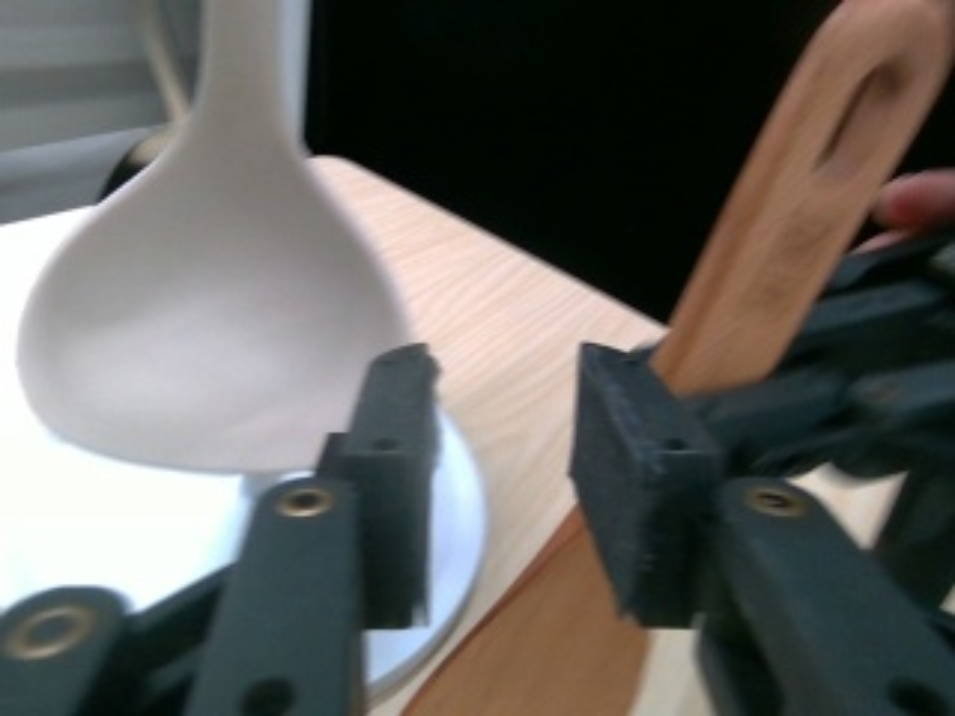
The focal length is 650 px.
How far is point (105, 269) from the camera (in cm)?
14.8
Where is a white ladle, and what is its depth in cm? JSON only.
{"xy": [216, 305], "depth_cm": 16.3}
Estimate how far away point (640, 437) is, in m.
0.073
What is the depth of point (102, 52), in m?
1.374
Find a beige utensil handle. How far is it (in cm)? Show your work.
Pixel: (759, 296)
Edge pixels: (750, 158), (862, 222)
Apparent size = sqrt((862 - 750)**2 + (222 - 158)**2) = 129 px
True size ~ 2.0 cm
Depth = focal length * true size / apparent size = 650 * 2.0 / 129 = 10.1 cm
